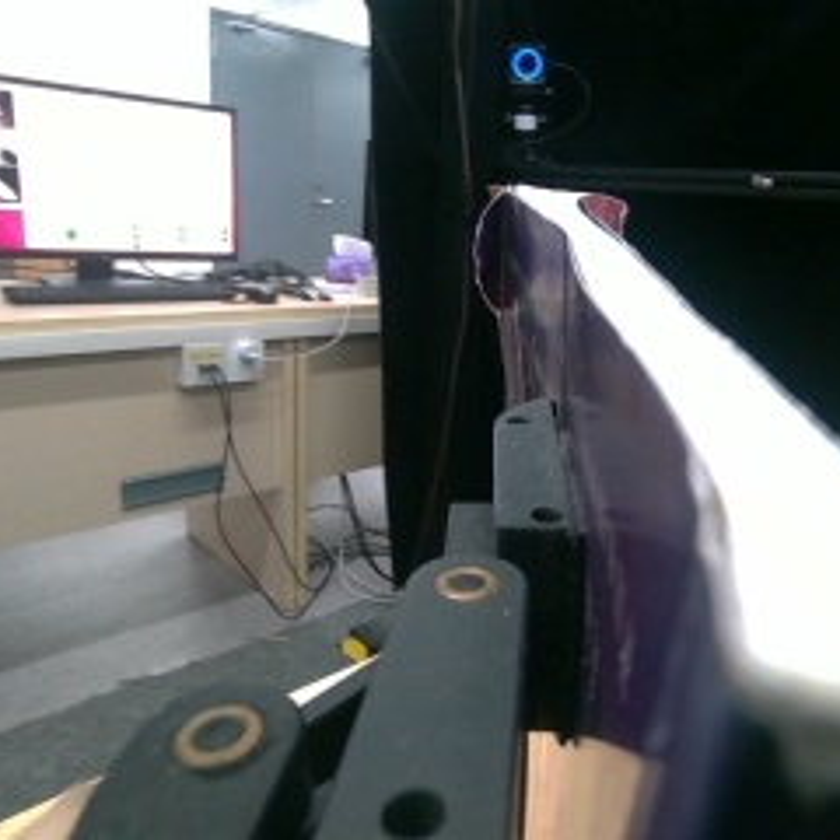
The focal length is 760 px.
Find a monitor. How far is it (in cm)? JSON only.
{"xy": [85, 173], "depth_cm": 162.5}
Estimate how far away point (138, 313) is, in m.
1.48
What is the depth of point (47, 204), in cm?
159.5
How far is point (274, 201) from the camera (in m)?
5.00
